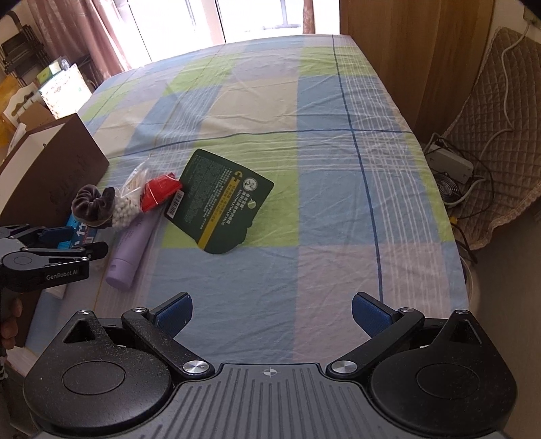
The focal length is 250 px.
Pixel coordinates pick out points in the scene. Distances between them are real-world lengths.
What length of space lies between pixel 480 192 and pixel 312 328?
2.307 feet

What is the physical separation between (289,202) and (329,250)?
6.8 centimetres

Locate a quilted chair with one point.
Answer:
[502, 137]

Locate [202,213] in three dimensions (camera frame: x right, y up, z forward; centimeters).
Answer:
(-6.9, 2.1, 25.6)

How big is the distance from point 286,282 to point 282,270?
1.2 cm

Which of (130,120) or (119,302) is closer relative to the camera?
(119,302)

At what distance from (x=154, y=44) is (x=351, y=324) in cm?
216.0

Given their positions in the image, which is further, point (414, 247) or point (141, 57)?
point (141, 57)

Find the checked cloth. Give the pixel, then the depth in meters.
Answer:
(304, 118), 0.334 meters

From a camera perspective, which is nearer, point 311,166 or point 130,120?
point 311,166

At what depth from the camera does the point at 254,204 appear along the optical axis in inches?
9.40

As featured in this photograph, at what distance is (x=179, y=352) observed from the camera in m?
0.064

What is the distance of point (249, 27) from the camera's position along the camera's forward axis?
1.524 meters

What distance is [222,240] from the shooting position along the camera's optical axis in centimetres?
24.4

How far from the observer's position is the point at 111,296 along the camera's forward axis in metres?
0.237

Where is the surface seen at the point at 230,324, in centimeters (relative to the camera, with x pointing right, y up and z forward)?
(-3.4, -7.9, 20.9)

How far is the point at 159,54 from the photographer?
1469 millimetres

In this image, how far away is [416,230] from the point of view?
8.88 inches

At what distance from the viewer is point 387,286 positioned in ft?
0.669
